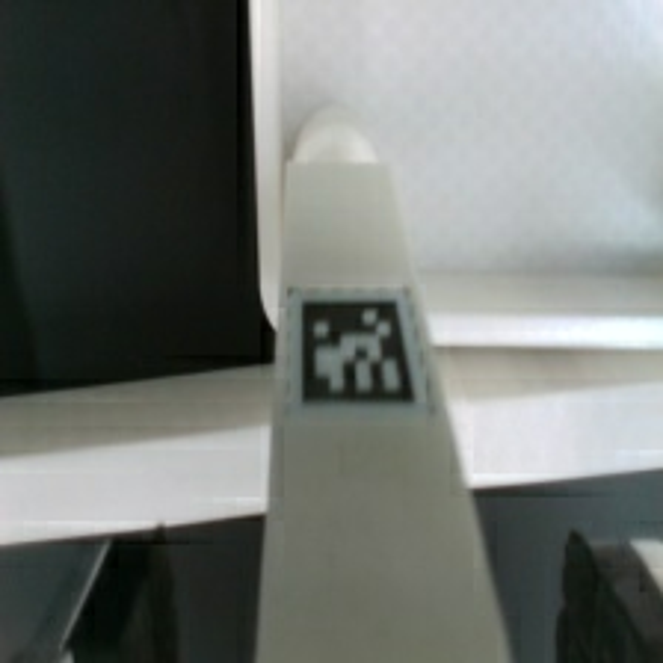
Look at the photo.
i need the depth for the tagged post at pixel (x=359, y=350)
8.9 cm

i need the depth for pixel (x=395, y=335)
9.1 cm

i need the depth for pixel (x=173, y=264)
18.4 cm

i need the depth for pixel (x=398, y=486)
7.3 cm

